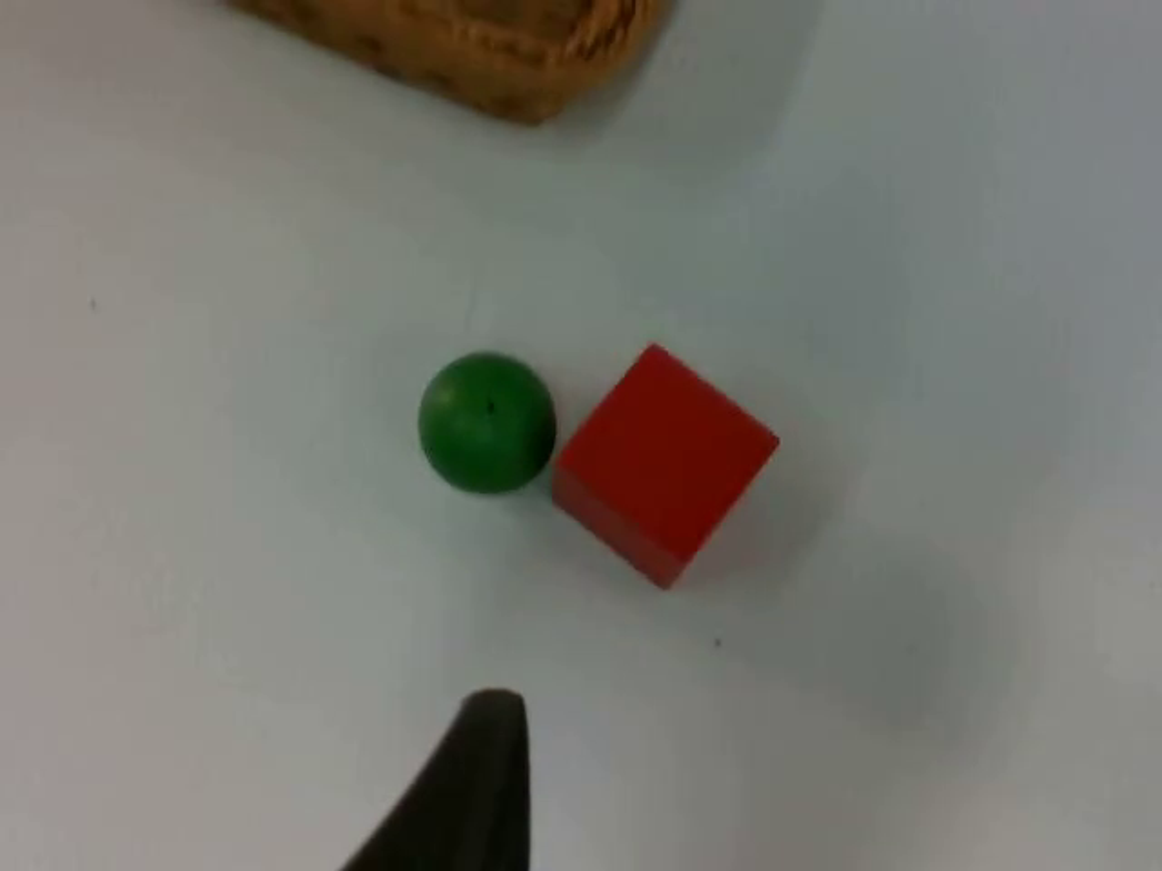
To move the red cube seen at (665, 461) onto the spot of the green ball by the shortest path, which way does it go in the image, right or left? Format: JSON Answer: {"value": "left"}
Sorting the green ball and the red cube seen at (665, 461) by pixel x in ascending order, which comes first, the green ball or the red cube seen at (665, 461)? Format: JSON Answer: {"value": "the green ball"}
